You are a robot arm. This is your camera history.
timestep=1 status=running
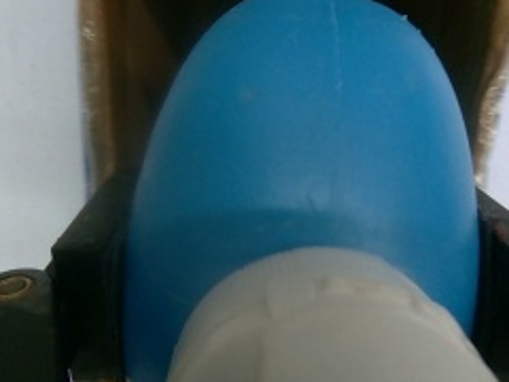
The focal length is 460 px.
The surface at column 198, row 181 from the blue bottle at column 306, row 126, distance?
1.9 cm
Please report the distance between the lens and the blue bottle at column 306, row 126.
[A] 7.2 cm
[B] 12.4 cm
A
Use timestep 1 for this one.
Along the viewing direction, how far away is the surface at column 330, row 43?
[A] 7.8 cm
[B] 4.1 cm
A
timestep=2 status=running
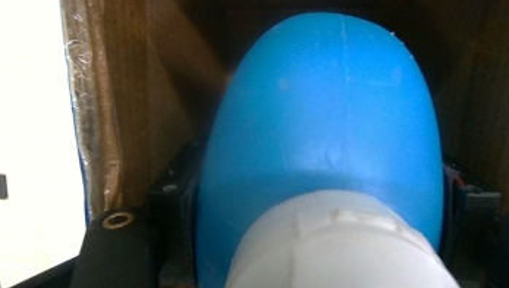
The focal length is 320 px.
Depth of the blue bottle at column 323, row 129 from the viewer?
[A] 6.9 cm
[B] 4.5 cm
A
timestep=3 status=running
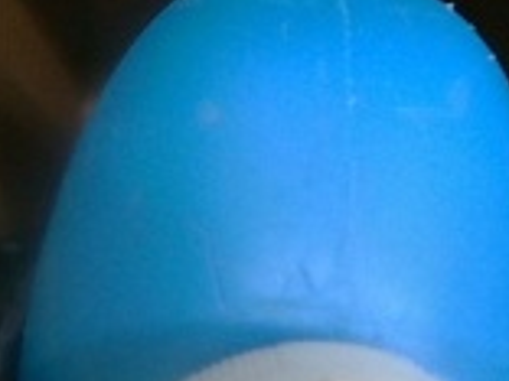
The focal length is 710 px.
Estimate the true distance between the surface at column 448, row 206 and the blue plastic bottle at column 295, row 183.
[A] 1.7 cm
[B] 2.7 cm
A
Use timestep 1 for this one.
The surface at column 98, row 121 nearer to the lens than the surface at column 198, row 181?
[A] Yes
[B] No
B
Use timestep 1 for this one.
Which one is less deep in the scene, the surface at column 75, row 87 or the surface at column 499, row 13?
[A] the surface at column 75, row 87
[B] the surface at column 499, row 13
B
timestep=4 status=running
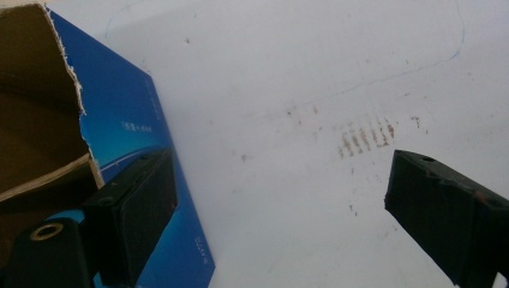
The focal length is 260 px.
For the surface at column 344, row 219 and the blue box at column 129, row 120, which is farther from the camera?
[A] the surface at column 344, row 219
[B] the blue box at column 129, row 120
A
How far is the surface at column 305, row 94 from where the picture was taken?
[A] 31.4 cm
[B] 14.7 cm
A
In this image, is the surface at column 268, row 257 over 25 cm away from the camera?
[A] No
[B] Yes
B
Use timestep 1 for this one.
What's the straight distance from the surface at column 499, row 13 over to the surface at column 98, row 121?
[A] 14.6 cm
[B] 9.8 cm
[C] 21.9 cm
B
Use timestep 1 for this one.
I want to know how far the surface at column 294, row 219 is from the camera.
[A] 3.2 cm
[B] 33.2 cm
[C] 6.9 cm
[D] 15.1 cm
C
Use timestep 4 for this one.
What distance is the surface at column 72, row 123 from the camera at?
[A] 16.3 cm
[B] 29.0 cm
B
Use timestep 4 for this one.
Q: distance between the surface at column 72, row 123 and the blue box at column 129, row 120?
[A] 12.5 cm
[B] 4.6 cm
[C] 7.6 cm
A
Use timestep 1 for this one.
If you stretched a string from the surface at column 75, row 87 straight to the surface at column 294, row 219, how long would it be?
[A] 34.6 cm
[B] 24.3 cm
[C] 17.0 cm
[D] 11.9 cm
B
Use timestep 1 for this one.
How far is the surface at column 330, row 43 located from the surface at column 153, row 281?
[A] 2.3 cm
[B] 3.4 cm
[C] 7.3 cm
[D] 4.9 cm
D
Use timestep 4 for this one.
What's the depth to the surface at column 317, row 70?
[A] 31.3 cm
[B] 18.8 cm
A
